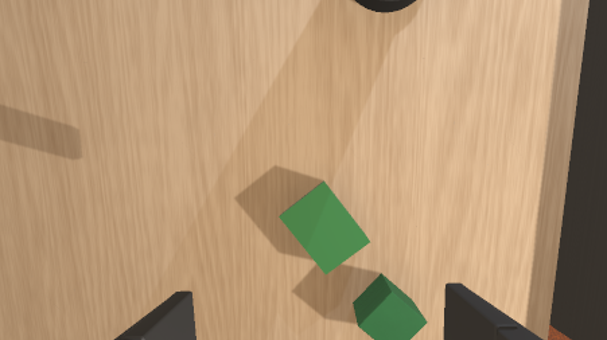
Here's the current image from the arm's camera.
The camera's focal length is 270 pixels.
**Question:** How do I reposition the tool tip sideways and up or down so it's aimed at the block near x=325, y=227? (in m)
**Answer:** 0.006 right; 0.009 up

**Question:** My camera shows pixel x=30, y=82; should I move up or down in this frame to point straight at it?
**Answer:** up

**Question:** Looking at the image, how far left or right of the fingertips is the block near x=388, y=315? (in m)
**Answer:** 0.065 right

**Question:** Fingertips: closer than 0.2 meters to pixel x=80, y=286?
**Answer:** No

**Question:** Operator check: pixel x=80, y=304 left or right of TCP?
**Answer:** left

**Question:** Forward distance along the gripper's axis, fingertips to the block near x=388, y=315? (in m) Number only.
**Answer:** 0.128

